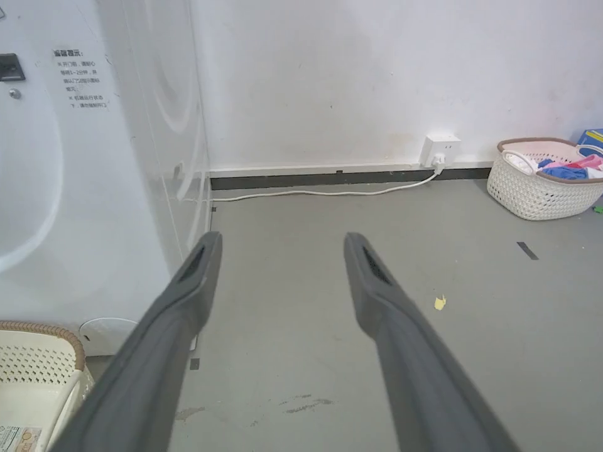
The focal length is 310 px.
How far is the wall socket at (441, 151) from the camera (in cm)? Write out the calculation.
Physical span ≈ 11.3 cm
Edge pixels: (421, 151), (460, 151)
Span in pixels = 460 - 421 = 39 px
Distance from the camera = focal length × physical span / span in pixels = 310 × 11.3 / 39 = 89.8 cm
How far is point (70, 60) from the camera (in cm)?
23.7
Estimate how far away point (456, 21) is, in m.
0.722
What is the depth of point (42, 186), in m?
0.323
